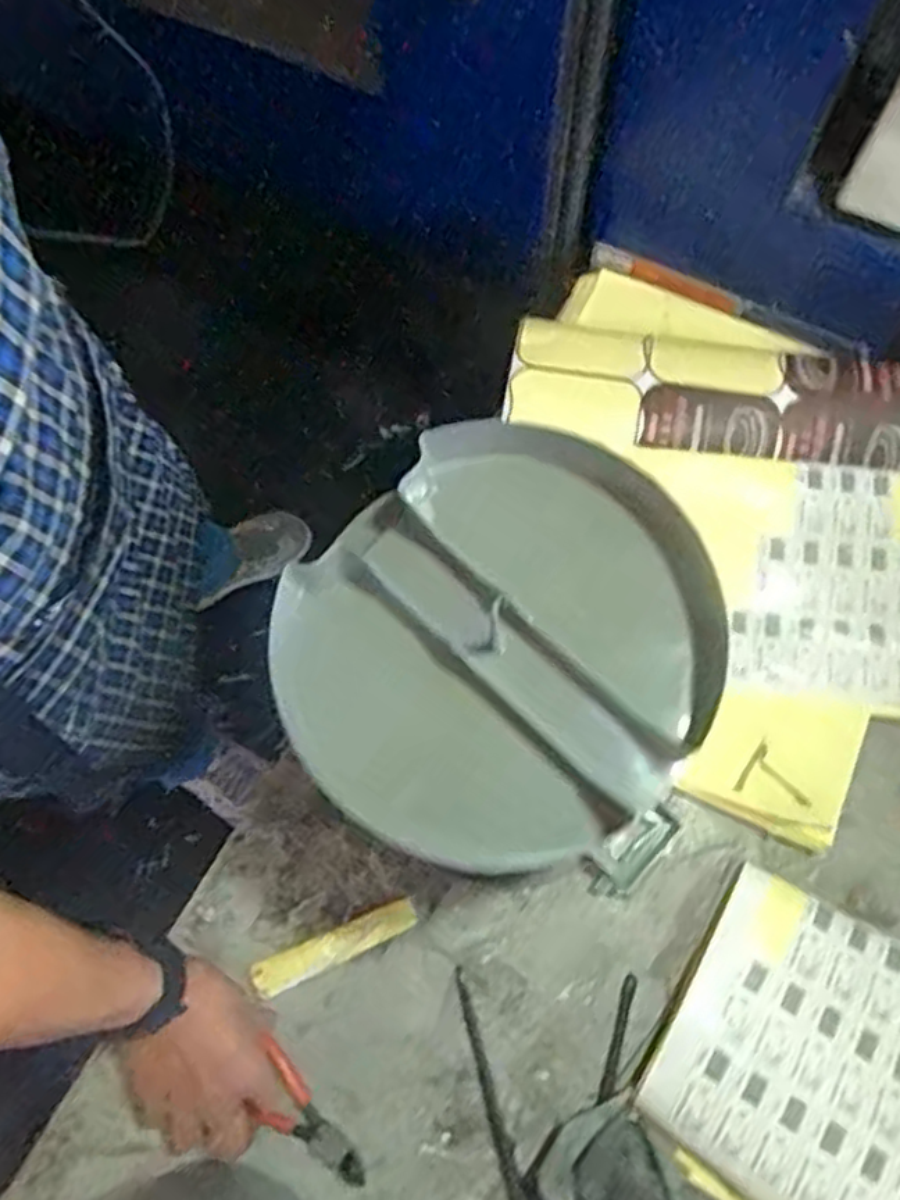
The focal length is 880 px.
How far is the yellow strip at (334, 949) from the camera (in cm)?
61.2
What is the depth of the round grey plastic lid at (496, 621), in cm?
42.3
